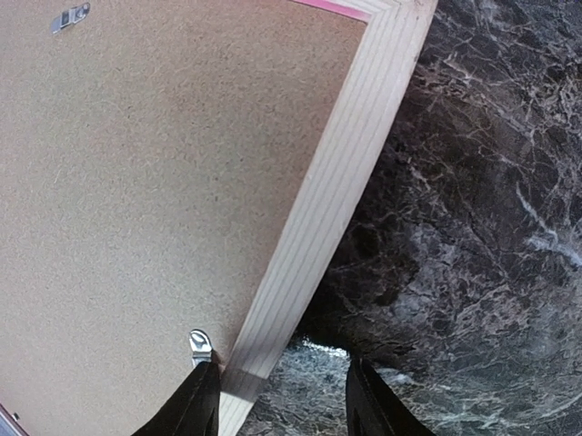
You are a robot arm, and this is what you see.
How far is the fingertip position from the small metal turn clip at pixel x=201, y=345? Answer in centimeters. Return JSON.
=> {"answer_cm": 3.5}
